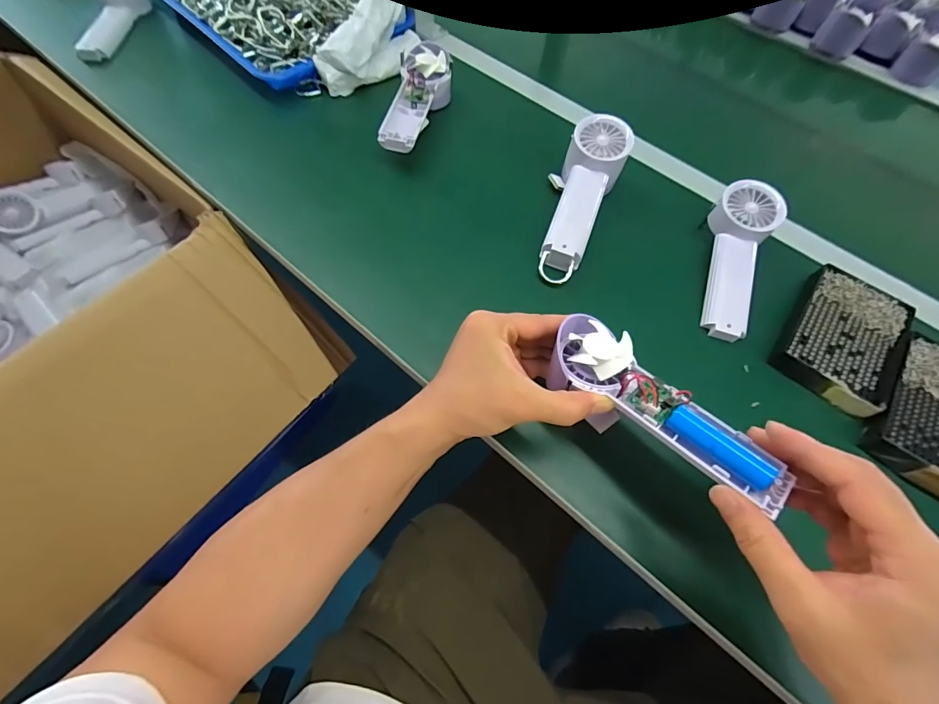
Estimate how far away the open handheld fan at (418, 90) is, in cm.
51.0
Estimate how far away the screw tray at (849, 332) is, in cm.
40.4
